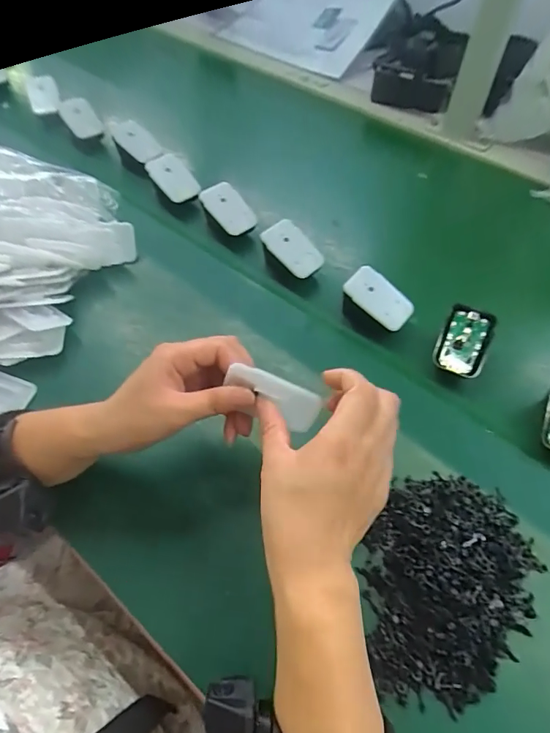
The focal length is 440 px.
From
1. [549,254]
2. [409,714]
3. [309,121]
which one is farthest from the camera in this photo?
[309,121]

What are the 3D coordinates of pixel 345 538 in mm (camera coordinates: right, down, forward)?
(40, 98, 252)

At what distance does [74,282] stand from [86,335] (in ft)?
0.216

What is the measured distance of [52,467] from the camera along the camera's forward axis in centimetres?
31.4

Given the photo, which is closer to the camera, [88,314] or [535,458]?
[535,458]

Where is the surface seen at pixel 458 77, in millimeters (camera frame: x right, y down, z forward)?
(236, -373, 571)

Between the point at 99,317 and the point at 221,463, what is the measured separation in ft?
0.687

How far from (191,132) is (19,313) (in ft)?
2.410

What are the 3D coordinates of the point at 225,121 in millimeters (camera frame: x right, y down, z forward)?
(-98, -487, 881)

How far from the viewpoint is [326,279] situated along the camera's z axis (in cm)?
48.5

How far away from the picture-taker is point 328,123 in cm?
66.5

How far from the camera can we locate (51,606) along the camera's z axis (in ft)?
1.292

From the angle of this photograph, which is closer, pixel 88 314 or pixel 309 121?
pixel 88 314

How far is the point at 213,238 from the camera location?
51.5cm

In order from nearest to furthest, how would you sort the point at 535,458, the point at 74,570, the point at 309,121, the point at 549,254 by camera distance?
the point at 535,458
the point at 74,570
the point at 549,254
the point at 309,121

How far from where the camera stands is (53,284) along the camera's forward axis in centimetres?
43.9

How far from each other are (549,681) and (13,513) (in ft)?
1.219

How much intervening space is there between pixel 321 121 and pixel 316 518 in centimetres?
63.9

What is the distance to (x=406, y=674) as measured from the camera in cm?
29.4

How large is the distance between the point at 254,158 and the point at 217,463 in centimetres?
77.3

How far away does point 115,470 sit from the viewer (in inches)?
14.43

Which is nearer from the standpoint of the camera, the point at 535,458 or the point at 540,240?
the point at 535,458

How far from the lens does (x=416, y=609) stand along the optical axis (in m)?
0.308
